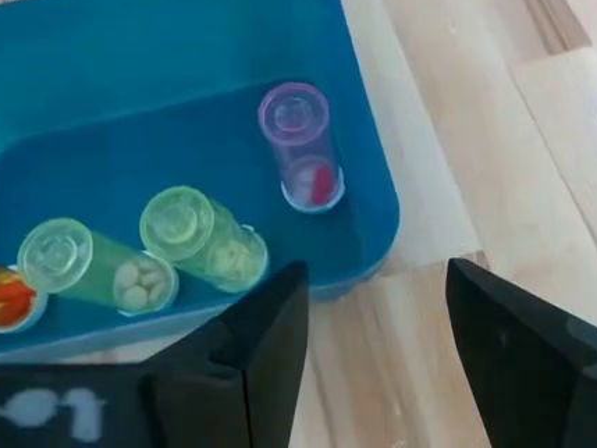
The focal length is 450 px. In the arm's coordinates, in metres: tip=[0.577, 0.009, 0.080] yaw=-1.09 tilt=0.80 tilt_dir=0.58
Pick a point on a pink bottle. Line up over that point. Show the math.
Pink bottle: at (292, 112)
Where the gripper would land: (387, 330)
Gap right in the image ≈ -0.027 m
Gap up in the image ≈ 0.059 m
Image right, in the arm's axes = (cos(yaw), sin(yaw)) = (cos(-1.09), sin(-1.09)) = (0.462, -0.887)
Image up, in the arm's axes = (-sin(yaw), cos(yaw)) = (0.887, 0.462)
Move = gap right * image right + gap up * image up = -0.027 * (0.462, -0.887) + 0.059 * (0.887, 0.462) = (0.040, 0.051) m
Goal = tip + move = (0.577, 0.009) + (0.040, 0.051) = (0.617, 0.060) m
Distance to move = sqrt(0.040^2 + 0.051^2) = 0.065 m
Lined up to begin with (within 0.02 m)? 0.065 >= 0.02, so no
